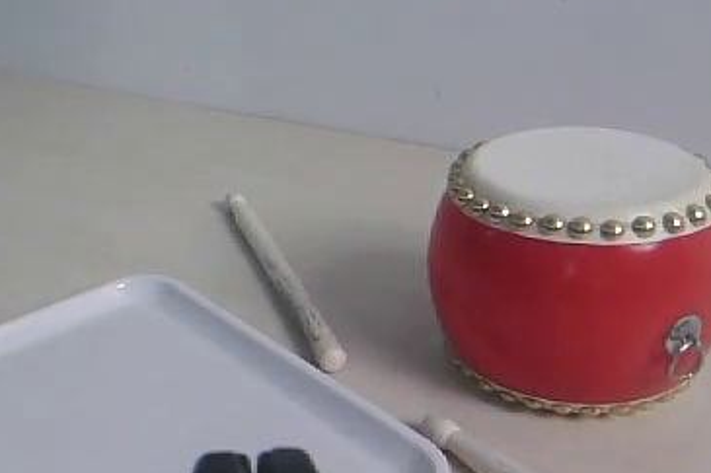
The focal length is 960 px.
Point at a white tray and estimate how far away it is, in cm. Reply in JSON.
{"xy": [113, 438], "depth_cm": 46.0}
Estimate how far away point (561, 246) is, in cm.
41.0
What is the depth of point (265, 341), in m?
0.51
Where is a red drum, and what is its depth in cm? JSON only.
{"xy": [579, 269], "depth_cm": 41.0}
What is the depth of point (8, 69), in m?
1.05
